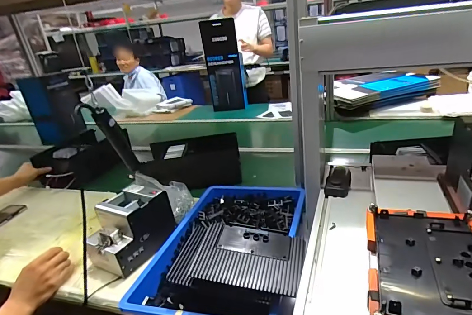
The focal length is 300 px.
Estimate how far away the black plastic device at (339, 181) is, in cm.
69.6
